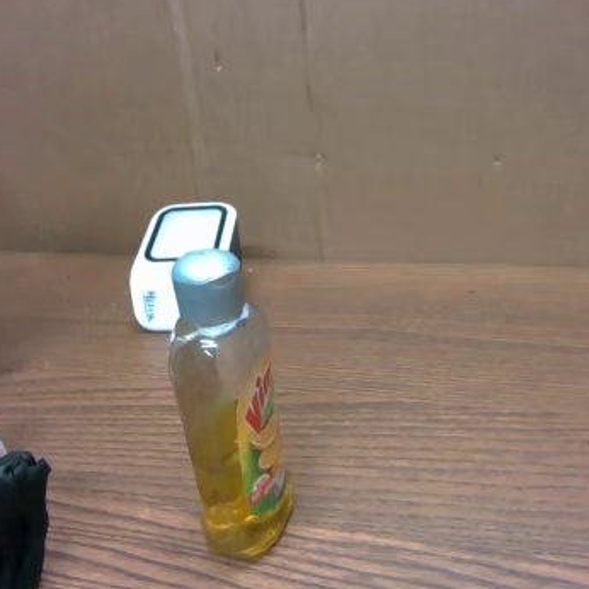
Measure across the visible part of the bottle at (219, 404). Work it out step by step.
Actual span ≈ 4.5 cm
Edge pixels: (179, 411), (273, 396)
Apparent span = √((273 − 179)² + (411 − 396)²) = 95 px
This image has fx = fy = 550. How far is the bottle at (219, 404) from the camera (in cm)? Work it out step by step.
Distance from the camera = focal length × actual span / apparent span = 550 × 4.5 / 95 = 26.1 cm
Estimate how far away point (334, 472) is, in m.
0.347
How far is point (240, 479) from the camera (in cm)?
27.3
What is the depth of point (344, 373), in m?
0.442
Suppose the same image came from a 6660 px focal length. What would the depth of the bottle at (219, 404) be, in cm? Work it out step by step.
Distance from the camera = focal length × actual span / apparent span = 6660 × 4.5 / 95 = 315.5 cm
